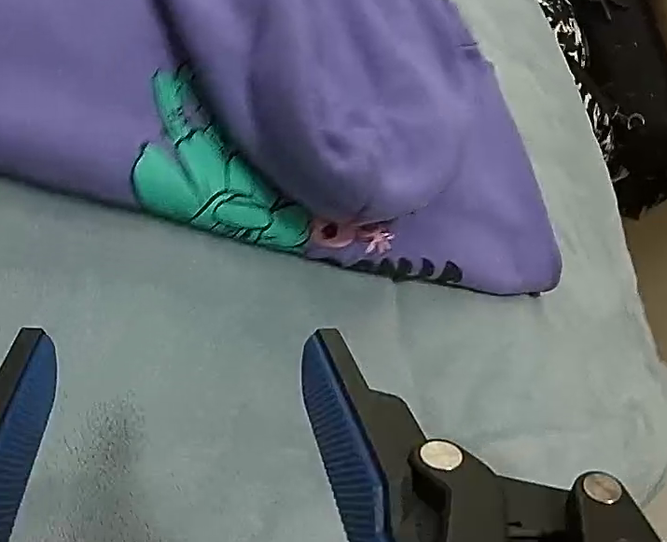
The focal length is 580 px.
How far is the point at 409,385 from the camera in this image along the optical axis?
12.35 inches

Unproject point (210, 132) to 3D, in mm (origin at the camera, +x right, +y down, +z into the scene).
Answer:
(-55, -64, 253)

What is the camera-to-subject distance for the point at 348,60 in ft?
1.069

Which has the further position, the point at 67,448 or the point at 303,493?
the point at 303,493

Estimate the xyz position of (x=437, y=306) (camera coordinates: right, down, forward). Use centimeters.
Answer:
(6.6, 2.3, 35.5)

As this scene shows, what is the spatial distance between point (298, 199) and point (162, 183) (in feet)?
0.219

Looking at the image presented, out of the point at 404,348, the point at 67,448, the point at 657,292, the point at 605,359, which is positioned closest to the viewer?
the point at 67,448

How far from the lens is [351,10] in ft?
1.150

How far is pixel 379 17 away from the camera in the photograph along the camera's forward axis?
36.7 centimetres

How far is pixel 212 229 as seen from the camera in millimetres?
247

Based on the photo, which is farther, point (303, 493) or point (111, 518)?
point (303, 493)

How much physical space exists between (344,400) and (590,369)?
1.564 feet

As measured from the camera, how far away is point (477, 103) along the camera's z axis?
1.624ft

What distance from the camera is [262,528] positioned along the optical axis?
21.8 cm

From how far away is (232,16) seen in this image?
0.873ft

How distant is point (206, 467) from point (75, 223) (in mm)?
108

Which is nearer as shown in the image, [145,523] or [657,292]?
[145,523]

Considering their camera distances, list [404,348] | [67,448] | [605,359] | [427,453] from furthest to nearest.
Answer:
1. [605,359]
2. [404,348]
3. [67,448]
4. [427,453]

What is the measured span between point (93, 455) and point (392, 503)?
0.141 meters

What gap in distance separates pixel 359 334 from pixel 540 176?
0.357 metres

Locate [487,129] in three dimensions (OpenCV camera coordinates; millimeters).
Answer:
(141, -119, 488)

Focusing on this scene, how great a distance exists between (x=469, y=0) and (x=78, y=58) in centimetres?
54.7

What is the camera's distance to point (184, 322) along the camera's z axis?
0.733 ft
